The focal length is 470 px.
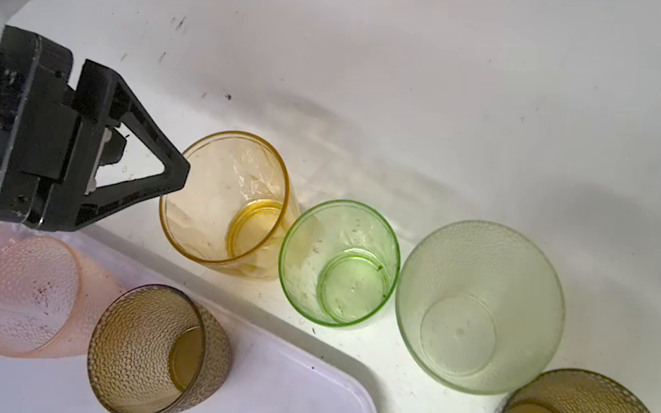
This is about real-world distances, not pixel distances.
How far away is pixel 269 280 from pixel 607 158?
0.27 metres

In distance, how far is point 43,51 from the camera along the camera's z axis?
0.18 meters

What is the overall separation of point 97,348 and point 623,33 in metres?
0.45

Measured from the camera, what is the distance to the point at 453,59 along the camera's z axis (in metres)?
0.41

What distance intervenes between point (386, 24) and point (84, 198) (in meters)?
0.31

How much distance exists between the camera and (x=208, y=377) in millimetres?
287

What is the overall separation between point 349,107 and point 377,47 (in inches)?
2.37

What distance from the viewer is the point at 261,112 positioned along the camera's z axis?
42.1 centimetres

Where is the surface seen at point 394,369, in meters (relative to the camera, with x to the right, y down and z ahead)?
(0.046, 0.108, 0.326)

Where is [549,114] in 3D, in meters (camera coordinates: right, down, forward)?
(0.173, -0.067, 0.373)

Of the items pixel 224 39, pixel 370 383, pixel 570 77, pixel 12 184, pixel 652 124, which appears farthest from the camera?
pixel 224 39

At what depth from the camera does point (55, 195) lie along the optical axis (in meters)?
0.19

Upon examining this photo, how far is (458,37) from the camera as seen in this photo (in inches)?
16.23

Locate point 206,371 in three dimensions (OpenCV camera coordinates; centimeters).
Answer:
(-7.3, 9.2, 27.7)

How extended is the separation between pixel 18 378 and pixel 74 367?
0.154 ft

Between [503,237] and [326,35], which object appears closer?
[503,237]

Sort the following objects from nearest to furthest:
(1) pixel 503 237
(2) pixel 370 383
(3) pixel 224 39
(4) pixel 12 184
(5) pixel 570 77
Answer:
(4) pixel 12 184 → (1) pixel 503 237 → (2) pixel 370 383 → (5) pixel 570 77 → (3) pixel 224 39

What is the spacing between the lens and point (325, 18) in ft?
1.46

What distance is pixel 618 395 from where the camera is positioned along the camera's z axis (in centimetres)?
21.7

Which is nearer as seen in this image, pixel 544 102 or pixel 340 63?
pixel 544 102

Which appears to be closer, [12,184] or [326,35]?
[12,184]

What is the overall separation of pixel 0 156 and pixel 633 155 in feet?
1.28

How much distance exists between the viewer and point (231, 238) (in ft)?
1.25
